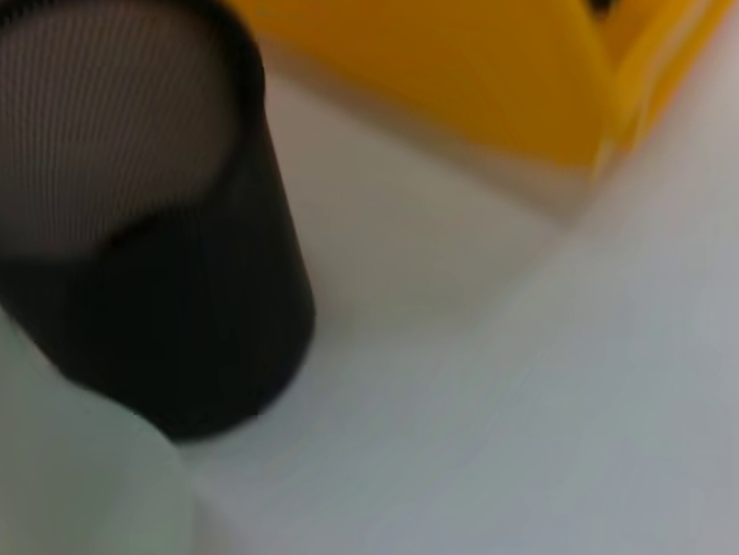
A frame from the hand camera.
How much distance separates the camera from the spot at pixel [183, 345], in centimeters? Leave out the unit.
22.8
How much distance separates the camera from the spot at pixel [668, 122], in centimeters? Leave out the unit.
32.6
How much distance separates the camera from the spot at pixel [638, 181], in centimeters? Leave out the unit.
31.6
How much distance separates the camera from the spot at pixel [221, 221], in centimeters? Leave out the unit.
19.8
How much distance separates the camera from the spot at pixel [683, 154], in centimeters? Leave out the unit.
31.9
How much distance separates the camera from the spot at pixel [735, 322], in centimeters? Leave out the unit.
29.0
